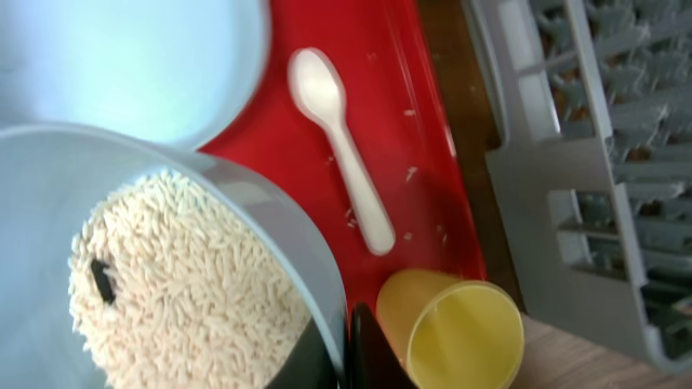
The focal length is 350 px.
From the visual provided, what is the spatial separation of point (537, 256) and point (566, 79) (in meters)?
0.136

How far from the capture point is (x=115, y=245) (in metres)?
0.111

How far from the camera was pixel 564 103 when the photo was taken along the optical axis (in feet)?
0.735

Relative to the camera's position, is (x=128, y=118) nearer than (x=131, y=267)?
No

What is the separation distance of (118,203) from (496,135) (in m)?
0.278

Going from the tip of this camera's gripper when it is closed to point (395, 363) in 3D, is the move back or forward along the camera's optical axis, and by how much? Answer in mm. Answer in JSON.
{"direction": "back", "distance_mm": 33}

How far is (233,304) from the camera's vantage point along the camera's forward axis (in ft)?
0.356

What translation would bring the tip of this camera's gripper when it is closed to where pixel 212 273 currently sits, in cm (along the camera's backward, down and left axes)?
(-1.4, -0.9, 4.1)

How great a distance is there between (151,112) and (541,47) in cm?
25.8

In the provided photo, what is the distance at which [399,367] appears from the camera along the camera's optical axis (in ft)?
0.198

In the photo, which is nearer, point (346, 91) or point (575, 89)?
point (575, 89)

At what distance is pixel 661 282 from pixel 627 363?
10.2 centimetres

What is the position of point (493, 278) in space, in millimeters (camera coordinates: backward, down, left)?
(-302, 71, -127)

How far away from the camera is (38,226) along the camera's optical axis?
0.356 feet

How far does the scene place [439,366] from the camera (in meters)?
0.230

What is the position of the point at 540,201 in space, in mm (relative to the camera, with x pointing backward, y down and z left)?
(-259, 4, -144)

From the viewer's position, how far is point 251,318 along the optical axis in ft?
0.353

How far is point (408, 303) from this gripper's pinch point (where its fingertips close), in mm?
129

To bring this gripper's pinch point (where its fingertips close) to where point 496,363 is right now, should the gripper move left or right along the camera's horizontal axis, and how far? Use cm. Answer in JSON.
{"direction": "right", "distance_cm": 9.3}

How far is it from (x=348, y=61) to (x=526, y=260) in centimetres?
21.7

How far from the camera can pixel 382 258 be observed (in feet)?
0.897

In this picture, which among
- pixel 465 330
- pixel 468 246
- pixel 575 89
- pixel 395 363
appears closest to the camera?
pixel 395 363

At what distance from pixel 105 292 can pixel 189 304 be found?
2.7cm

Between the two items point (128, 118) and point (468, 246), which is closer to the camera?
point (128, 118)

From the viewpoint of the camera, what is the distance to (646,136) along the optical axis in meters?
0.310

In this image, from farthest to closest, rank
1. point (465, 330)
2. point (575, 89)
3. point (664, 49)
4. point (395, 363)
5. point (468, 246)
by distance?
point (664, 49)
point (468, 246)
point (465, 330)
point (575, 89)
point (395, 363)

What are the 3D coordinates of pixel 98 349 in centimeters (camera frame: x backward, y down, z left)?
(-10.9, 4.8, 7.8)
